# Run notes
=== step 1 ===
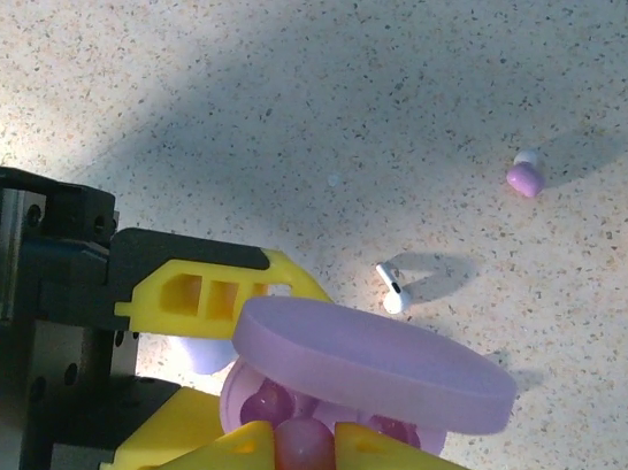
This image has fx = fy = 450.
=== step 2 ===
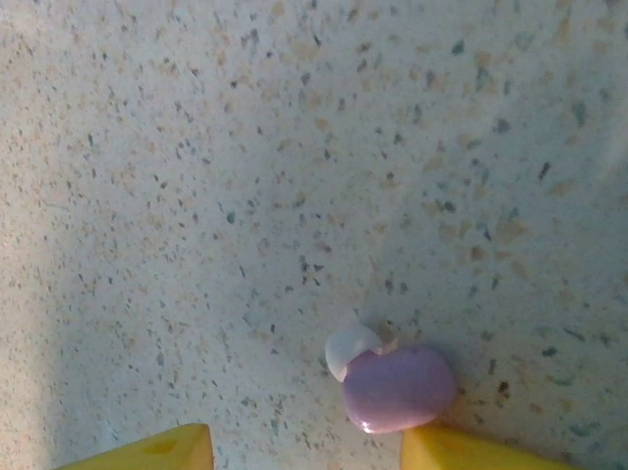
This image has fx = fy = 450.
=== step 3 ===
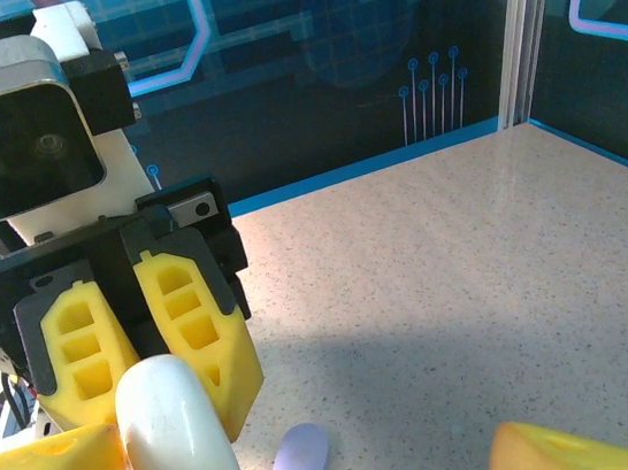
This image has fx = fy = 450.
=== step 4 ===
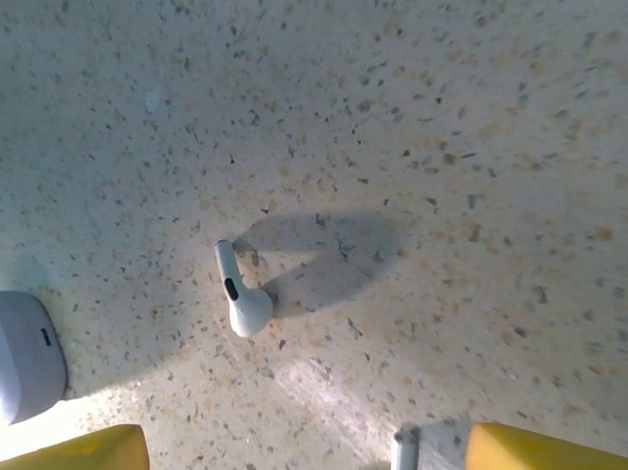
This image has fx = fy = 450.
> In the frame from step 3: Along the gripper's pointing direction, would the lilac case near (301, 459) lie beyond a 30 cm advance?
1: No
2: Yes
1
